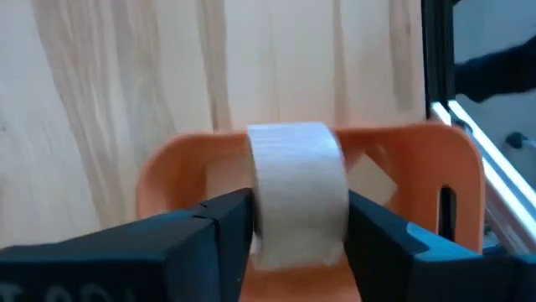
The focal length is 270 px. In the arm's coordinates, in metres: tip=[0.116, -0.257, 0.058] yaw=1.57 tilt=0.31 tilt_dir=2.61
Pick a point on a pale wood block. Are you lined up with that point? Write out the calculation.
Pale wood block: pixel (297, 169)
Going straight down, the gripper lands at: (295, 201)
Offset right in the image ≈ -0.005 m
Offset up in the image ≈ 0.017 m
Image right, in the arm's axes = (cos(yaw), sin(yaw)) = (cos(1.57), sin(1.57)) = (0.001, 1.000)
Image up, in the arm's axes = (-sin(yaw), cos(yaw)) = (-1.000, 0.001)
Move = offset right × image right + offset up × image up = -0.005 × (0.001, 1.000) + 0.017 × (-1.000, 0.001) = (-0.017, -0.005) m
Target = tip + move = (0.116, -0.257) + (-0.017, -0.005) = (0.099, -0.262) m
Distance to move = √((-0.017)² + (-0.005)²) = 0.018 m
Lined up (within 0.02 m)? 0.018 < 0.02, so yes
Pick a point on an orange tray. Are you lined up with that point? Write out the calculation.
Orange tray: pixel (435, 159)
Going straight down, the gripper lands at: (295, 201)
Offset right in the image ≈ 0.082 m
Offset up in the image ≈ 0.013 m
Image right, in the arm's axes = (cos(yaw), sin(yaw)) = (cos(1.57), sin(1.57)) = (0.001, 1.000)
Image up, in the arm's axes = (-sin(yaw), cos(yaw)) = (-1.000, 0.001)
Move = offset right × image right + offset up × image up = 0.082 × (0.001, 1.000) + 0.013 × (-1.000, 0.001) = (-0.013, 0.082) m
Target = tip + move = (0.116, -0.257) + (-0.013, 0.082) = (0.103, -0.175) m
Distance to move = √((-0.013)² + 0.082²) = 0.083 m
Lined up (within 0.02 m)? 0.083 ≥ 0.02, so no
